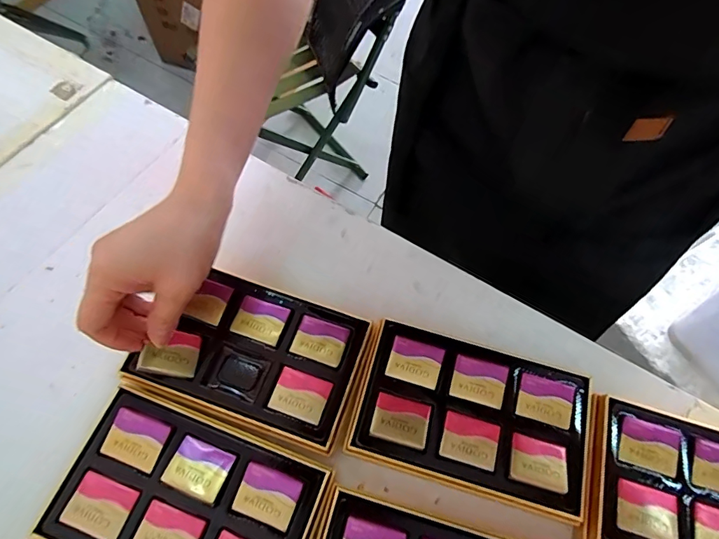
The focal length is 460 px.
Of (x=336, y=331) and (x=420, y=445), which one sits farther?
(x=336, y=331)

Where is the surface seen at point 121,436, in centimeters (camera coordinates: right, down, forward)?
(-16.2, 11.4, 31.0)

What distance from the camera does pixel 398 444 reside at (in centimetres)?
31.8

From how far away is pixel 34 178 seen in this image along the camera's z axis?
17.36 inches

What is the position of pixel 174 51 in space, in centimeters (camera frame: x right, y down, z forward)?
(-57.2, -67.7, 141.0)

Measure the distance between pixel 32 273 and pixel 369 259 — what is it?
295 mm

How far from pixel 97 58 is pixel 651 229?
6.011 ft

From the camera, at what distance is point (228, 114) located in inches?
12.03

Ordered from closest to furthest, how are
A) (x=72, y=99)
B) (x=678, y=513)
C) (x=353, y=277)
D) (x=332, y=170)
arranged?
(x=678, y=513) < (x=353, y=277) < (x=72, y=99) < (x=332, y=170)

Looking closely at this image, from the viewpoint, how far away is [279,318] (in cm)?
35.2

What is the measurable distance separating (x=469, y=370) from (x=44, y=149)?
0.460 meters

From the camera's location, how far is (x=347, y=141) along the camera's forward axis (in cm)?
140.1

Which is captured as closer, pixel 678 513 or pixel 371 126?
pixel 678 513

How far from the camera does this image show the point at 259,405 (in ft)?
1.071

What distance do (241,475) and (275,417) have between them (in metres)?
0.042

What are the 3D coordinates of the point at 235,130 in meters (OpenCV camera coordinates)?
(-0.084, -0.094, 0.308)

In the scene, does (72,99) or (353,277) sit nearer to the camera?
(353,277)

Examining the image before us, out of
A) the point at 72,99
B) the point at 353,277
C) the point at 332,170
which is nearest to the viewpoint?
the point at 353,277

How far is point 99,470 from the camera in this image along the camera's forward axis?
0.303 m

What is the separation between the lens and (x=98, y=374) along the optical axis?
359mm

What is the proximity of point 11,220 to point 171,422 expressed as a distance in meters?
0.263

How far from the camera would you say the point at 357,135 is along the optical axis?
1.404 metres

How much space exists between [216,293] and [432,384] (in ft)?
0.591
